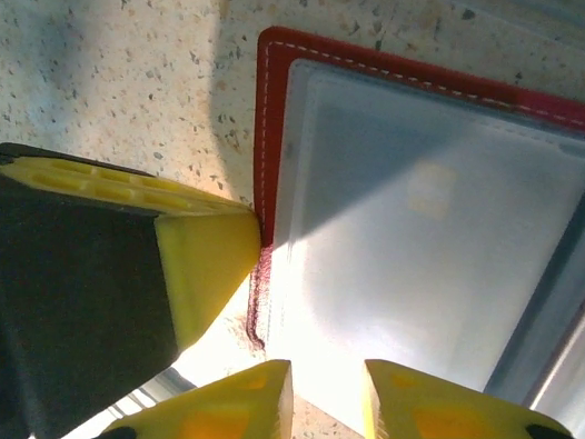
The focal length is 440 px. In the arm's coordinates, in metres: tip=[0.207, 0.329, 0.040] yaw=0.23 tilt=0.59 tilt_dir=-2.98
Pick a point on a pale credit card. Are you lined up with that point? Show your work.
Pale credit card: pixel (436, 205)
Going straight down, the gripper lands at: (369, 334)
Gap right in the picture ≈ 0.014 m
Gap up in the picture ≈ 0.037 m
Picture right, in the arm's axes = (cos(yaw), sin(yaw)) = (cos(0.23), sin(0.23)) = (0.974, 0.228)
Picture up, in the arm's axes = (-sin(yaw), cos(yaw)) = (-0.228, 0.974)
Move = gap right × picture right + gap up × picture up = 0.014 × (0.974, 0.228) + 0.037 × (-0.228, 0.974) = (0.005, 0.039) m
Goal = tip + move = (0.207, 0.329) + (0.005, 0.039) = (0.212, 0.368) m
Distance to move = √(0.005² + 0.039²) = 0.039 m
Lined up (within 0.02 m)? 0.039 ≥ 0.02, so no
